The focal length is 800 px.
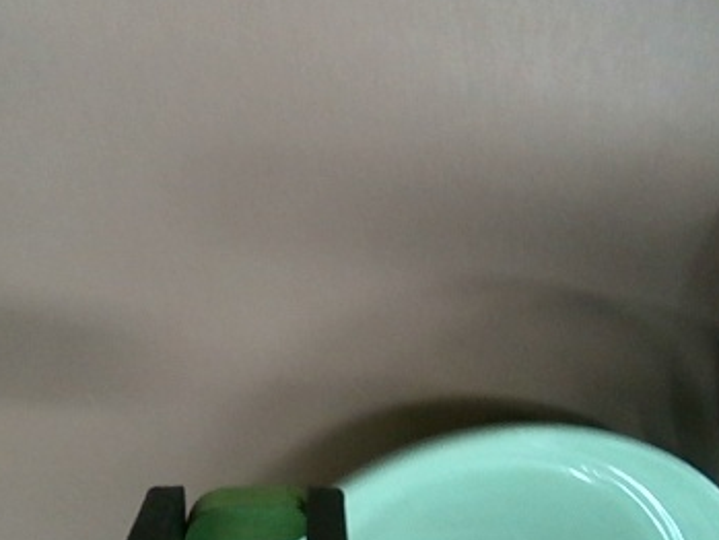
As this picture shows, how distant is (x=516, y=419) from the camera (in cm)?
27.6

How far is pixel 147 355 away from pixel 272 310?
0.042 metres

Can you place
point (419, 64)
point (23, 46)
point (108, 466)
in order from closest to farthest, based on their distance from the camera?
point (23, 46) < point (419, 64) < point (108, 466)

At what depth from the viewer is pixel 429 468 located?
0.852 feet

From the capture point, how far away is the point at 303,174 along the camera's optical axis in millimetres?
239

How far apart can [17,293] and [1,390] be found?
0.108 ft

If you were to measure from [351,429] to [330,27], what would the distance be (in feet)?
0.421

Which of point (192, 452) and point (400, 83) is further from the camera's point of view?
point (192, 452)

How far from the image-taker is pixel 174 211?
23.5 centimetres

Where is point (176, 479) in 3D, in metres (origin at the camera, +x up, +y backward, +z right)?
(-0.069, -0.261, -0.061)

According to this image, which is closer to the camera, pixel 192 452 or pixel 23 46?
pixel 23 46

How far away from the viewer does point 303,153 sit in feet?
0.776

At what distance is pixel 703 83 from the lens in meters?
0.252

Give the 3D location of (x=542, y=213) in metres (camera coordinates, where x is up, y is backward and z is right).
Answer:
(0.018, -0.256, 0.057)

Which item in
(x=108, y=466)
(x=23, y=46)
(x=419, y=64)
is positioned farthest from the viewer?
(x=108, y=466)

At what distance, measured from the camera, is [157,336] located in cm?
24.5

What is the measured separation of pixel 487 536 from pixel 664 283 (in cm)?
10.5

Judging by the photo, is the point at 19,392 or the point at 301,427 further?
the point at 301,427

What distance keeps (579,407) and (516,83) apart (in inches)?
4.42

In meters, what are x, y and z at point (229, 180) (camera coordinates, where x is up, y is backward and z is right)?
(0.027, -0.235, -0.039)

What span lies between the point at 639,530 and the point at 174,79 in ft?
0.720

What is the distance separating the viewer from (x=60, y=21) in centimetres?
21.4

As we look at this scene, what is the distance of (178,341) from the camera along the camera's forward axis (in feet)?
0.810
